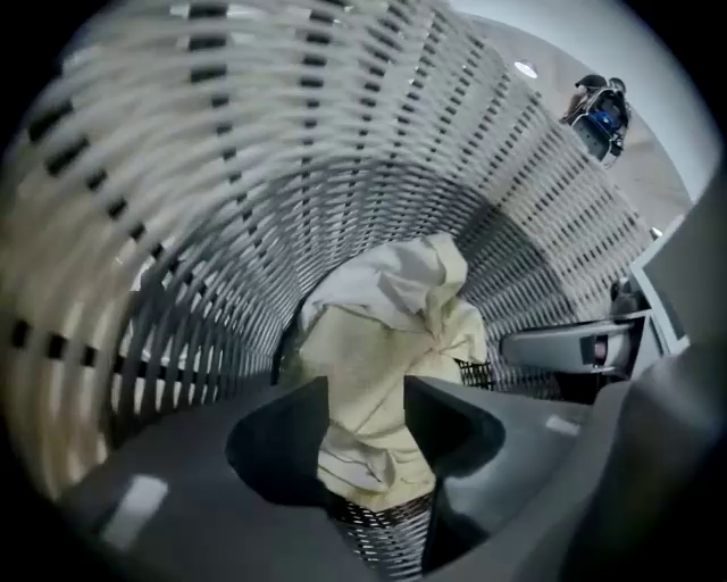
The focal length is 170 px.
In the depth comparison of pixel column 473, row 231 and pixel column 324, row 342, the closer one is pixel column 324, row 342.
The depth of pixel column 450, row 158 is 12 cm.
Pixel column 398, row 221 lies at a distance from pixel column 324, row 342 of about 14 cm.
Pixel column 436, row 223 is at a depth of 18 cm.
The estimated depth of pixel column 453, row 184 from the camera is 14 cm.
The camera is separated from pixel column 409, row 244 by 17 cm.
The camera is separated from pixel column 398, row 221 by 16 cm.
